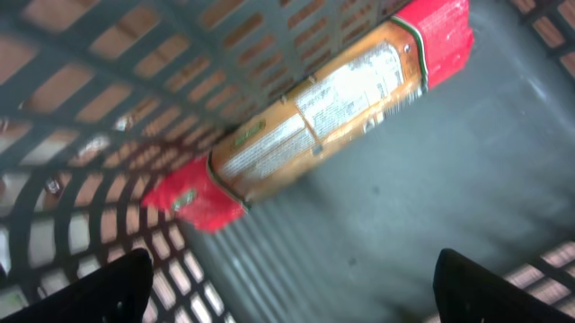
depth reading for point <164, 121>: 7.0 inches
more remote of point <207, 154> and point <254, 36>: point <207, 154>
measured depth of point <559, 144>: 9.9 inches
depth at point <403, 196>: 10.6 inches
point <458, 87> distance from viewpoint: 10.3 inches
